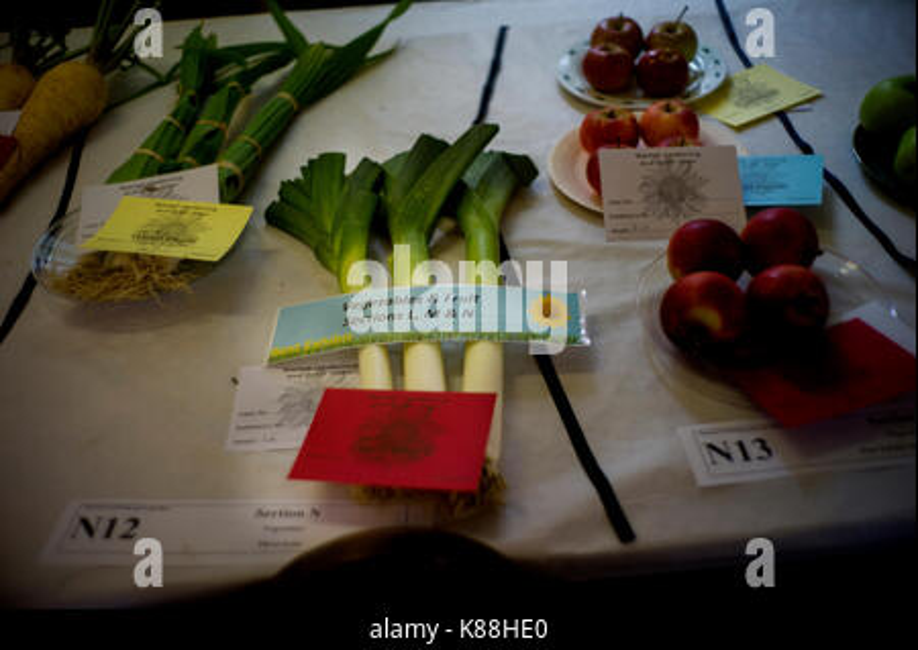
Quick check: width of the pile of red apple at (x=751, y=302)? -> 12.9 centimetres
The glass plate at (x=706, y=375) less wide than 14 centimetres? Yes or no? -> no
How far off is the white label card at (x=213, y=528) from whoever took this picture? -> 46.8 centimetres
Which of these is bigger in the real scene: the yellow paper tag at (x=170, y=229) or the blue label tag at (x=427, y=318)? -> the blue label tag
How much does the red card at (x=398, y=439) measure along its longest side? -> 13.2 centimetres
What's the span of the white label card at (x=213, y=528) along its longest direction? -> 27.3 centimetres
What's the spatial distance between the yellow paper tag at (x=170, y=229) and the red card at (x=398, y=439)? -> 32.9 centimetres
